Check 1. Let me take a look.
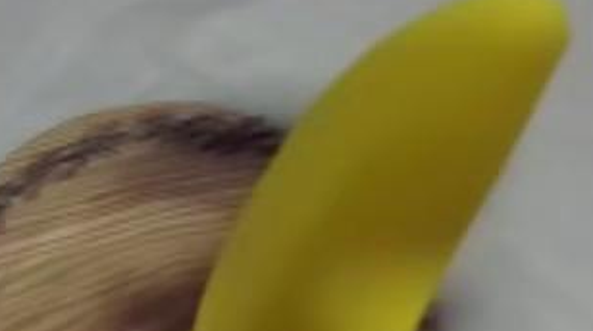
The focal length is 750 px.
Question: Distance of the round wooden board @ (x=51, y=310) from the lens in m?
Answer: about 0.395 m

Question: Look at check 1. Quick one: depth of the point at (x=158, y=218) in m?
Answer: about 0.403 m

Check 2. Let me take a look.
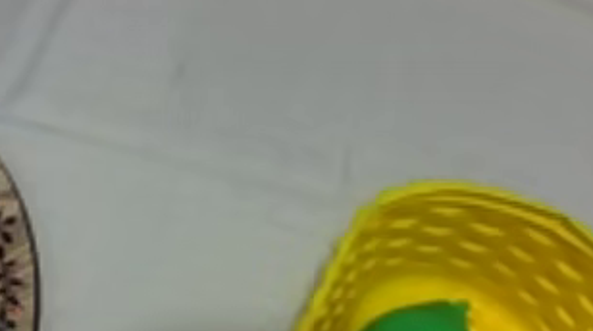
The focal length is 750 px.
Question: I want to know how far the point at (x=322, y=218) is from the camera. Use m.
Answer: about 0.440 m

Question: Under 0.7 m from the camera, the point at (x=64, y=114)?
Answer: yes

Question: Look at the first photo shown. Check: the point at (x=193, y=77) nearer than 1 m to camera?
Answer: yes

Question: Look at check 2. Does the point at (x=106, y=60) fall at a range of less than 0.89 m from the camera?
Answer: yes

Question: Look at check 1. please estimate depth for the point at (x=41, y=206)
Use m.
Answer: about 0.404 m

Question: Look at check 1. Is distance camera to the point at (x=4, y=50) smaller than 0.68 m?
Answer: yes

